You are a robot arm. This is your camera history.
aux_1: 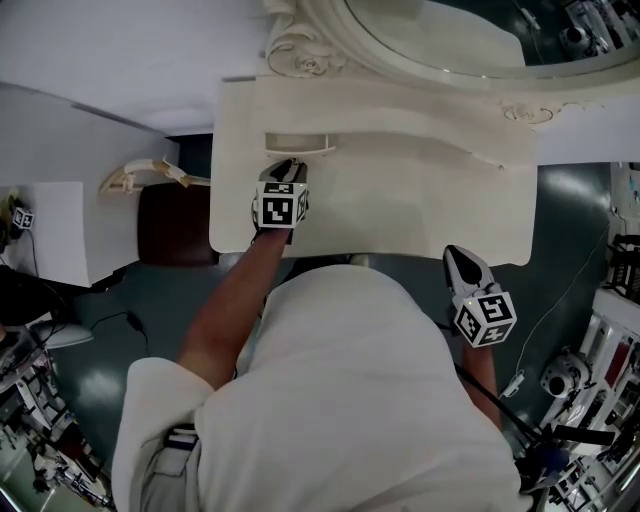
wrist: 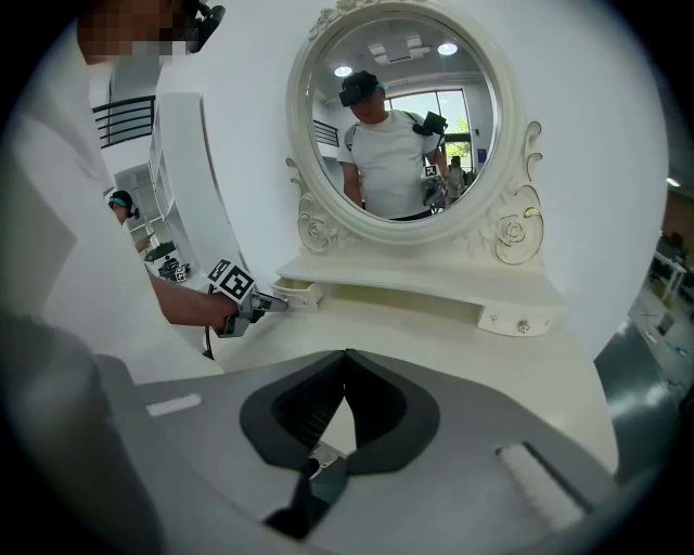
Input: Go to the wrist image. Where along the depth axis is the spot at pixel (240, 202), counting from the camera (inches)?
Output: Roughly 28.2 in from the viewpoint.
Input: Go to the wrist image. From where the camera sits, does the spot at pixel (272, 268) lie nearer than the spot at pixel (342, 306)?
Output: No
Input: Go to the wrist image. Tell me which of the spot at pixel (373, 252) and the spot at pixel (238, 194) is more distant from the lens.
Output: The spot at pixel (238, 194) is the farther one.
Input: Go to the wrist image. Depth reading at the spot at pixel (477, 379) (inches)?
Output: Maybe 8.2 in.
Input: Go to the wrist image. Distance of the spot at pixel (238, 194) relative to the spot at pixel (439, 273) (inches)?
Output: It comes to 36.9 in.
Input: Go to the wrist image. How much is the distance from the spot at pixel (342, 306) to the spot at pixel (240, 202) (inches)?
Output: Best guess: 29.7 in.
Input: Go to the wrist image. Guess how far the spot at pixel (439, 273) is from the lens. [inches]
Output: Roughly 13.6 in.
